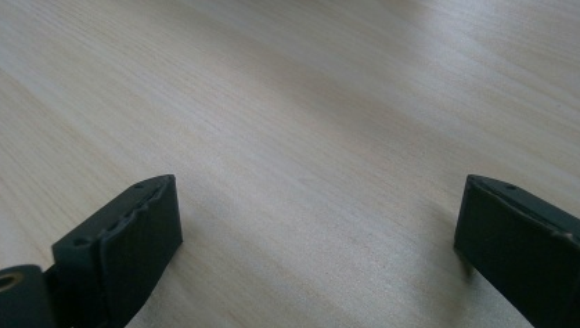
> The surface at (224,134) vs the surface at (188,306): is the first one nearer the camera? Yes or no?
No
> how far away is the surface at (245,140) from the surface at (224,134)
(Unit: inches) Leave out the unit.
0.3
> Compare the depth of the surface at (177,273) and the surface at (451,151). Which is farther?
surface at (451,151)
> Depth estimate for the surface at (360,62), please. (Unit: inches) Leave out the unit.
5.4
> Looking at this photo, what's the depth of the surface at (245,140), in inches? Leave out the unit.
4.7
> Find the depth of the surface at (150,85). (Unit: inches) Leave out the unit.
5.2
